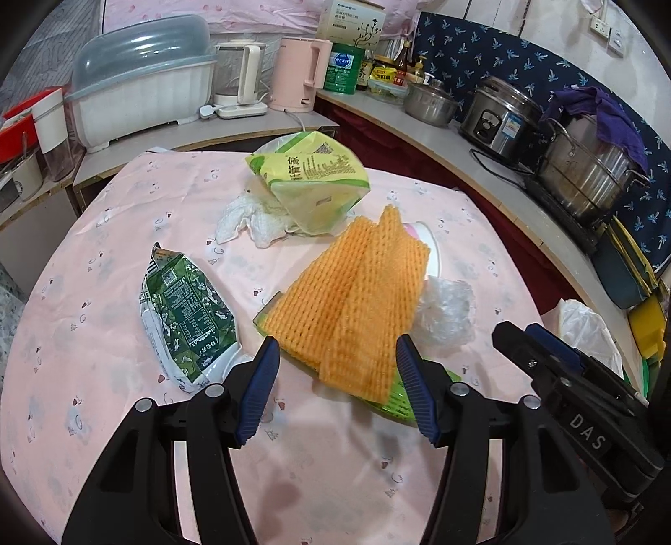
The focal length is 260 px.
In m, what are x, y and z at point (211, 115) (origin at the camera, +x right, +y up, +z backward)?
(-0.321, 0.400, -0.515)

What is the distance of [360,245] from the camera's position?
0.737ft

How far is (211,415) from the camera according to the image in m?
0.06

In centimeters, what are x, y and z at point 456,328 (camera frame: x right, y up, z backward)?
(9.7, -4.5, -18.9)

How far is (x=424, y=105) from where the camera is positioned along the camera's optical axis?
651 mm

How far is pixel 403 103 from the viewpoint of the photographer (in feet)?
2.31

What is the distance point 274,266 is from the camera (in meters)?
0.25

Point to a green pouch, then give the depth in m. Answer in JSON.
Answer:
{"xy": [187, 323], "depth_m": 0.175}

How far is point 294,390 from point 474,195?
50.3 centimetres

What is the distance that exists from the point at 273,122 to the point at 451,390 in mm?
687

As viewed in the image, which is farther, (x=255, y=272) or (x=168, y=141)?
(x=168, y=141)

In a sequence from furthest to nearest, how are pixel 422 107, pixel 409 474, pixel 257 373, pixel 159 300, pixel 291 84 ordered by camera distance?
1. pixel 422 107
2. pixel 291 84
3. pixel 159 300
4. pixel 409 474
5. pixel 257 373

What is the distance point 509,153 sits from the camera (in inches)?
24.48

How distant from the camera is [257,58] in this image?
44.5cm

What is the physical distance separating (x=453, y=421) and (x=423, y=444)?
0.450 ft

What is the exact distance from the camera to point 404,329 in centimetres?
16.9

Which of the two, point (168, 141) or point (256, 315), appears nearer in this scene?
point (256, 315)

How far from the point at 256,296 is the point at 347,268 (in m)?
0.08
